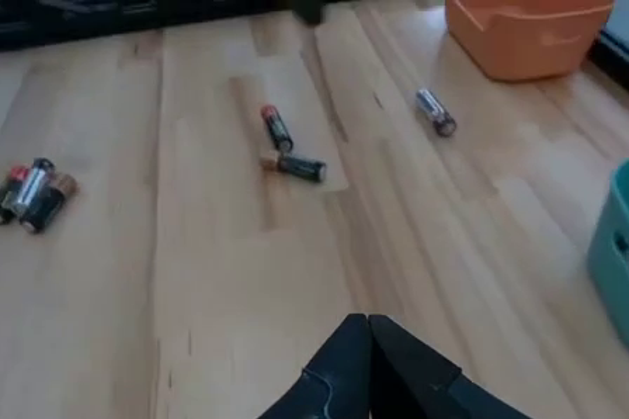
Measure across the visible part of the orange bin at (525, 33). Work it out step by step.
Real span ~ 10.9 cm
Opposite edges: (457, 41), (593, 41)
Span in the image = 593 - 457 = 136 px
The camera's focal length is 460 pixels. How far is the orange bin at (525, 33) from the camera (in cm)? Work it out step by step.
Depth = focal length * real span / span in the image = 460 * 10.9 / 136 = 36.9 cm
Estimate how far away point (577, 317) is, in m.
0.242
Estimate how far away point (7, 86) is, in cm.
43.9
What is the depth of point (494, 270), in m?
0.265
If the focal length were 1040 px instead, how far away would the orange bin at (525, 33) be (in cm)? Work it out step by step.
Depth = focal length * real span / span in the image = 1040 * 10.9 / 136 = 83.4 cm
